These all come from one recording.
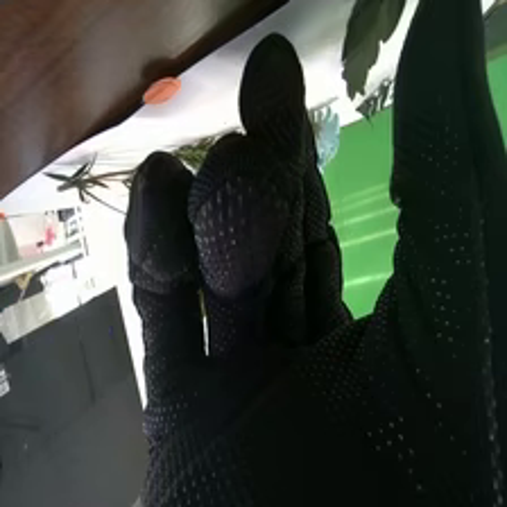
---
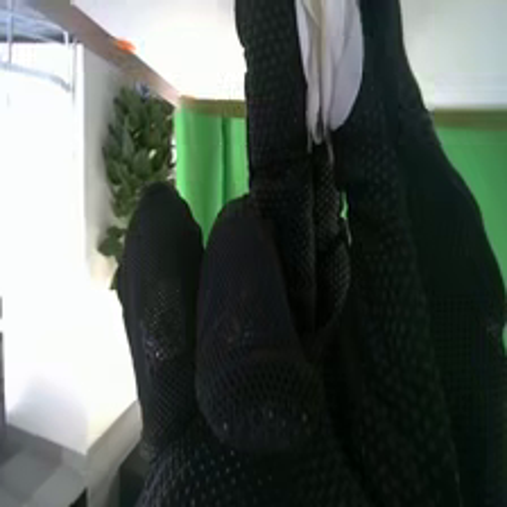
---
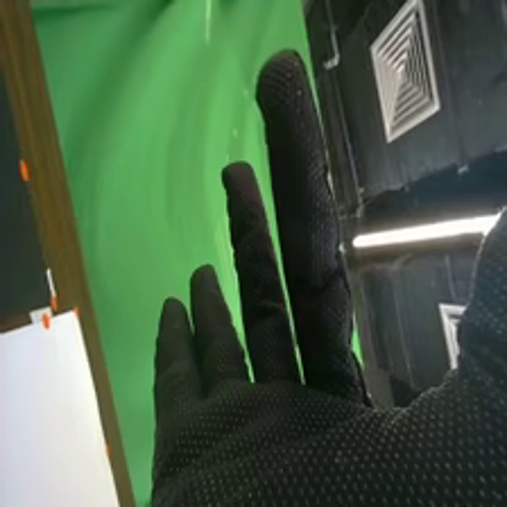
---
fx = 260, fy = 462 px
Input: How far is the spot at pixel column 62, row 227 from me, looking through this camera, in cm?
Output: 44.6 cm
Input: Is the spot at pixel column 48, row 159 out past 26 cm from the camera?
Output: Yes
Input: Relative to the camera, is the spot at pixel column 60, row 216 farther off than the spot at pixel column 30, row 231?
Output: Yes
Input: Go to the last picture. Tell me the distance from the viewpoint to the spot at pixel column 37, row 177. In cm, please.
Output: 41.0 cm
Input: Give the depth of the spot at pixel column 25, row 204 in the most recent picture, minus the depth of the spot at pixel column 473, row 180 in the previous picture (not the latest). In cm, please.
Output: -56.4 cm
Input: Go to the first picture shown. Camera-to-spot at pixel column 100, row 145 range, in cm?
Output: 13.8 cm
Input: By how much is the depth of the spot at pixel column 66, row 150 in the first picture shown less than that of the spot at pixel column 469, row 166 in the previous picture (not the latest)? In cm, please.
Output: 81.0 cm
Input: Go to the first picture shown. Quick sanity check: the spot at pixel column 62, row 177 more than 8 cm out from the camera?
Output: Yes
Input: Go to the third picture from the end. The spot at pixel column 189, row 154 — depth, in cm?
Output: 20.0 cm
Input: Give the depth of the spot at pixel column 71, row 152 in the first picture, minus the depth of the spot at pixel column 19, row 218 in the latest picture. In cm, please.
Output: -22.7 cm
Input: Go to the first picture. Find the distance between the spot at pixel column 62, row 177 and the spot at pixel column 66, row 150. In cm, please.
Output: 3.4 cm
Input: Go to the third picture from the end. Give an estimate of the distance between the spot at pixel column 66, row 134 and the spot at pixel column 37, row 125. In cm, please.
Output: 1.3 cm
